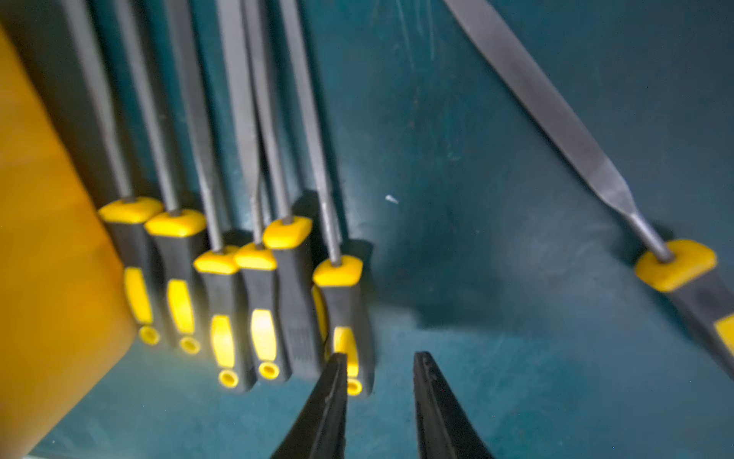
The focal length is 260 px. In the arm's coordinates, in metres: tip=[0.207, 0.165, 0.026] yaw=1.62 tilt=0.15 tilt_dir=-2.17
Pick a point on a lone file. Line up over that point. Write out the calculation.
Lone file: at (556, 111)
Going straight down, the gripper lands at: (371, 356)
Error right in the picture ≈ 0.053 m
Error up in the picture ≈ 0.083 m
Picture right, in the arm's axes = (cos(yaw), sin(yaw)) = (cos(1.62), sin(1.62)) = (-0.049, 0.999)
Picture up, in the arm's axes = (-sin(yaw), cos(yaw)) = (-0.999, -0.049)
Move = error right × picture right + error up × picture up = 0.053 × (-0.049, 0.999) + 0.083 × (-0.999, -0.049) = (-0.086, 0.049) m
New position = tip + move = (0.207, 0.165) + (-0.086, 0.049) = (0.121, 0.214) m
Length of the move = √((-0.086)² + 0.049²) = 0.099 m
Lined up to begin with (within 0.02 m)? 0.099 ≥ 0.02, so no
